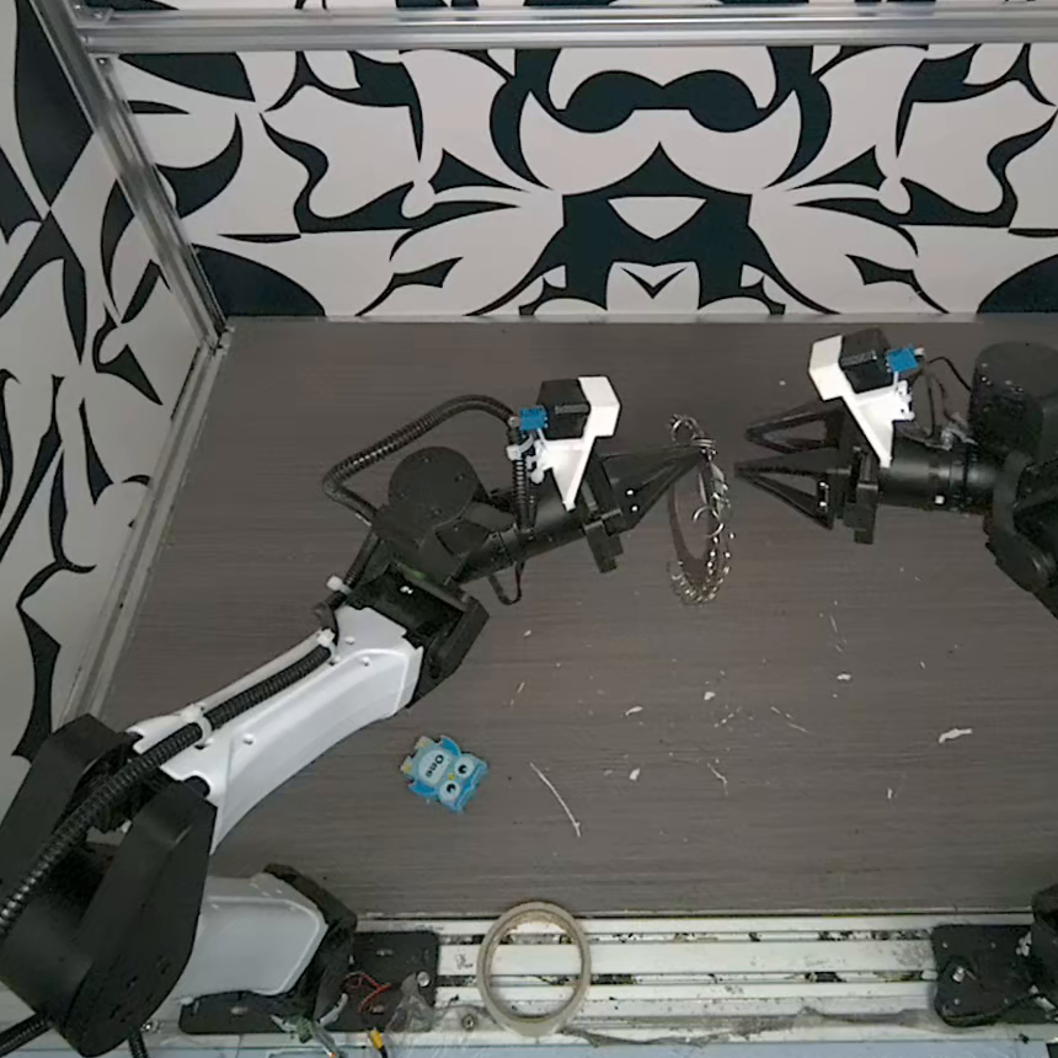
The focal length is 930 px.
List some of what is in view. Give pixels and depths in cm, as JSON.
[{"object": "silver keyring with keys", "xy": [748, 602], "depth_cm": 97.3}, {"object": "clear tape roll", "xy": [498, 1010], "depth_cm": 73.2}, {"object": "blue owl eraser", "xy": [441, 769], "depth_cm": 85.0}]
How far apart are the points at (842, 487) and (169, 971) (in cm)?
46.8
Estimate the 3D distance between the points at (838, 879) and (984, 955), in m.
0.125
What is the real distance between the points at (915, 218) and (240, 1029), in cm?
108.0
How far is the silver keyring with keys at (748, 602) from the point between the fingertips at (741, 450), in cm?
33.4
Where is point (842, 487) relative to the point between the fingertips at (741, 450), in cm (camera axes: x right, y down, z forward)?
6.0, 2.3, -5.9
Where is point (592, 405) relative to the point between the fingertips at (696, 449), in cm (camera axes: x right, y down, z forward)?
-7.5, -3.2, -8.9
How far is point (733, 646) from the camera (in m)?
0.948
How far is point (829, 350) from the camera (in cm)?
60.9
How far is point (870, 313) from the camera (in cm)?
126.3
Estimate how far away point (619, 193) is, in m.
1.120
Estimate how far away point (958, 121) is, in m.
1.053
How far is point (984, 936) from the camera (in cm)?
77.2
